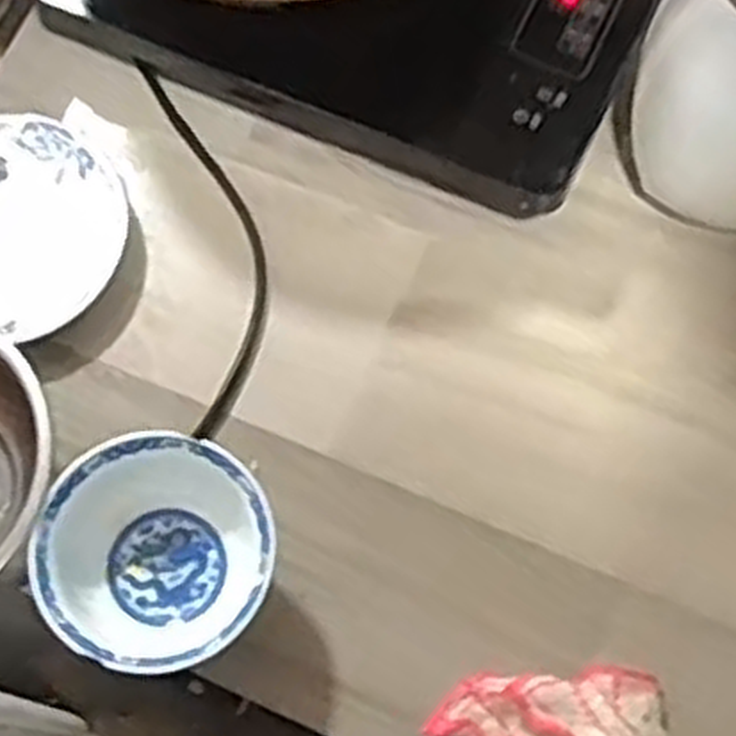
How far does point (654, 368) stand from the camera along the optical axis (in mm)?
680

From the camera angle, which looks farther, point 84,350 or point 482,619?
point 84,350

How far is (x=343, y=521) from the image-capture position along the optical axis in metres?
0.649

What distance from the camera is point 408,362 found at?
2.248 ft

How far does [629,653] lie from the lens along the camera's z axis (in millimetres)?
617

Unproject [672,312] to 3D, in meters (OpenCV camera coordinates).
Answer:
(0.181, -0.031, 0.693)

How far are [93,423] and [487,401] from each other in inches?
9.19

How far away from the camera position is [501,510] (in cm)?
65.2

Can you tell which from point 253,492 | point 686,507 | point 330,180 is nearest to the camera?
point 253,492

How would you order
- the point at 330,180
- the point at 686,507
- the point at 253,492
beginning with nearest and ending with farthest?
the point at 253,492 < the point at 686,507 < the point at 330,180

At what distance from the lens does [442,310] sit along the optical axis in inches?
27.58

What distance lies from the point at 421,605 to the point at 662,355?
0.206m

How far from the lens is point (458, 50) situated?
67.0cm

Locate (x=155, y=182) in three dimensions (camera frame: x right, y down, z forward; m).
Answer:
(-0.134, -0.116, 0.727)

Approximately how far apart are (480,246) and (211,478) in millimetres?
229

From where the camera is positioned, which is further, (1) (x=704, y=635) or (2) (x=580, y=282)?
(2) (x=580, y=282)

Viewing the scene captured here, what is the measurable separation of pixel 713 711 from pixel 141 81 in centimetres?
51.3

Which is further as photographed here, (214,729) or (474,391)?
(474,391)

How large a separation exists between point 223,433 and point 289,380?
0.051 m

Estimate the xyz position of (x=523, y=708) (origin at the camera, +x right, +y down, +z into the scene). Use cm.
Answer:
(8.3, 18.2, 59.8)

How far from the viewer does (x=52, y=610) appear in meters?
0.567

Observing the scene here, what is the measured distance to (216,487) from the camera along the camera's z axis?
2.016ft

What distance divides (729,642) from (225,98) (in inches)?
17.71
